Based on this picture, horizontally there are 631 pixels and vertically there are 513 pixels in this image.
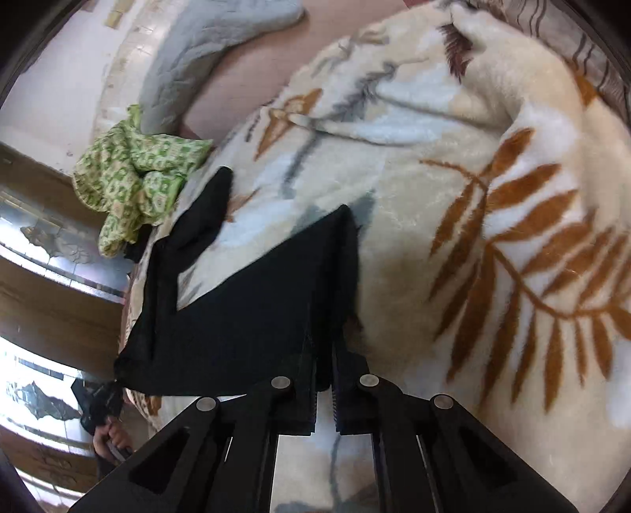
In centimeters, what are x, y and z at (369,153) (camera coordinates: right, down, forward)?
(3.7, -8.9, 16.8)

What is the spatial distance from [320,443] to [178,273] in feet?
1.133

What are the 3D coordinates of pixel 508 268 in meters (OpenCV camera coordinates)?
(0.074, -0.001, 0.075)

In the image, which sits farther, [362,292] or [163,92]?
[163,92]

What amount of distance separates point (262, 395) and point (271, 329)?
101 mm

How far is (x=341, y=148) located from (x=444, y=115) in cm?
9.6

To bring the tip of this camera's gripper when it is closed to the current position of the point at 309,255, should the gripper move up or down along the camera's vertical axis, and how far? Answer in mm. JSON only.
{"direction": "up", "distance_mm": 47}

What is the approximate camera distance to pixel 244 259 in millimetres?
236

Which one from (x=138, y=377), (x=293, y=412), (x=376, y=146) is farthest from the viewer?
(x=138, y=377)

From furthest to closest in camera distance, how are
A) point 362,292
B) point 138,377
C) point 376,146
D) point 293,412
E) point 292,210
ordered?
point 138,377 > point 292,210 > point 376,146 > point 362,292 > point 293,412

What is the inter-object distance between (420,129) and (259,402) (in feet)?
0.590

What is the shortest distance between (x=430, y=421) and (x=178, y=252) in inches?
15.67

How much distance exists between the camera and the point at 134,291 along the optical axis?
496mm

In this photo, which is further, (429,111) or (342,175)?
(342,175)

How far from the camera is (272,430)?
6.2 cm

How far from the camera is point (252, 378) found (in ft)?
0.544

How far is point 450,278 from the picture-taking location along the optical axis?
4.02 inches

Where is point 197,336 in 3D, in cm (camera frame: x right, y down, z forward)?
(-13.5, 7.1, 23.5)

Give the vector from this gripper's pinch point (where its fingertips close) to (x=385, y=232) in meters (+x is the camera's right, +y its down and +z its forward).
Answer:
(0.036, -0.059, 0.008)

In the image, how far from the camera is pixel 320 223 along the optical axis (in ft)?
0.572

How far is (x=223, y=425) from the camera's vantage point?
0.063 m

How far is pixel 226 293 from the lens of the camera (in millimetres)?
226

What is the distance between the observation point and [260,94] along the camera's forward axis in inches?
17.77

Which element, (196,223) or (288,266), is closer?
(288,266)

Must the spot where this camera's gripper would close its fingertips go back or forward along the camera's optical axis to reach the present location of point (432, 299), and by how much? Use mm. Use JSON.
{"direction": "back", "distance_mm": 24}

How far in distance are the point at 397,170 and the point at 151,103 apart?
27.39 inches

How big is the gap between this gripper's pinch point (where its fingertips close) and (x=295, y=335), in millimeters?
32
